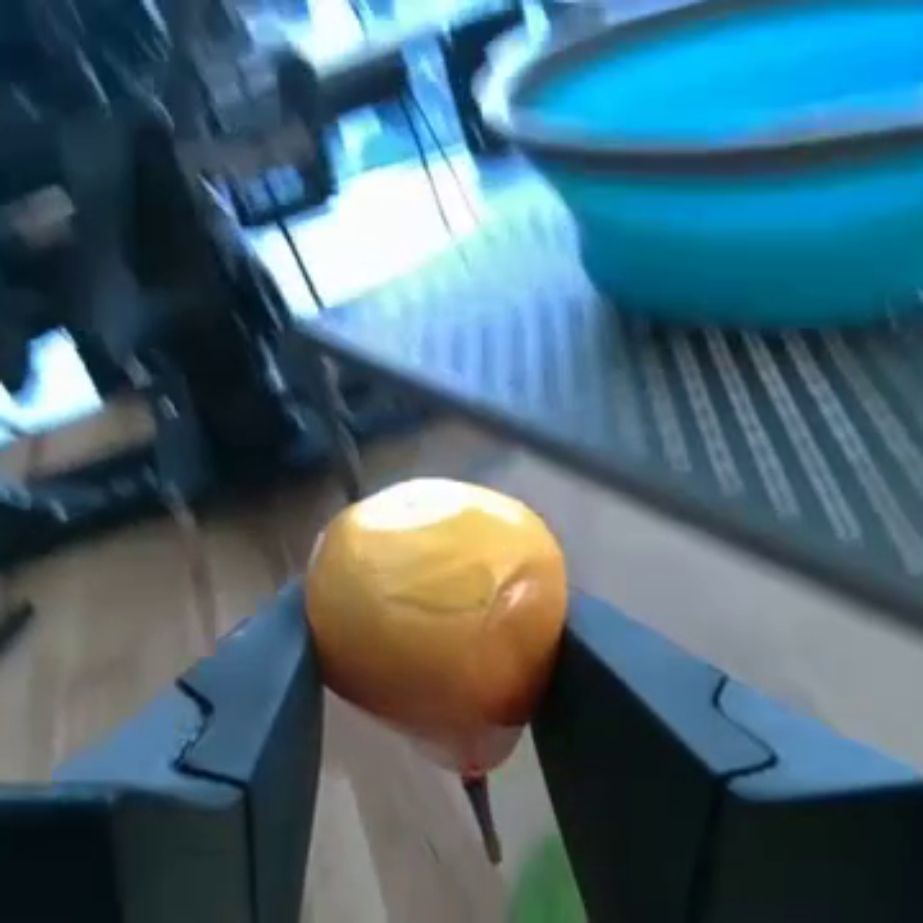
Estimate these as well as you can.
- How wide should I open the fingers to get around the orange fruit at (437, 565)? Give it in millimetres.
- Approximately 29 mm.
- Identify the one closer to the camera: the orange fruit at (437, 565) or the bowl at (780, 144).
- The orange fruit.
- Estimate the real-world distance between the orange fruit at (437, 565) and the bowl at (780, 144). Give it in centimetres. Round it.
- Approximately 18 cm.
